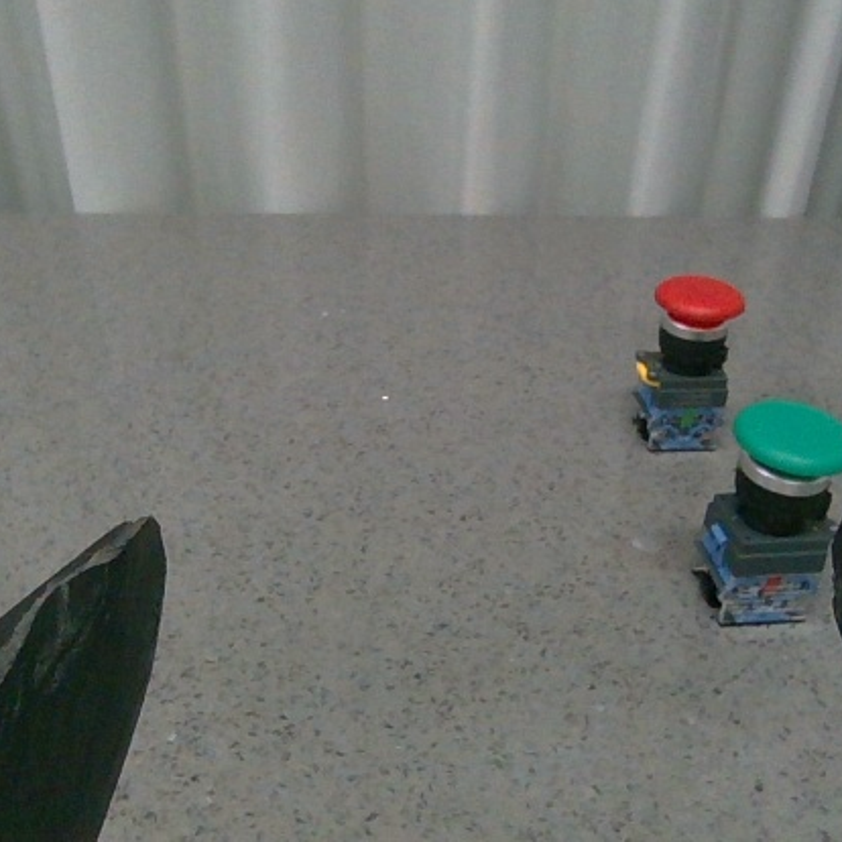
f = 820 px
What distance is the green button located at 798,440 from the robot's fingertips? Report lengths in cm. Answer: 19.4 centimeters
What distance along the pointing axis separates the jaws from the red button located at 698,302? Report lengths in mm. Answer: 235 millimeters
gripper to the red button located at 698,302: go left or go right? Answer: Right
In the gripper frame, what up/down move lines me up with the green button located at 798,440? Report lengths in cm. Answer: 8.3 centimeters down
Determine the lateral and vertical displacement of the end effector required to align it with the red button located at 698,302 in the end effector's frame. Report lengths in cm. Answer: 11.4 centimeters right, then 8.3 centimeters down
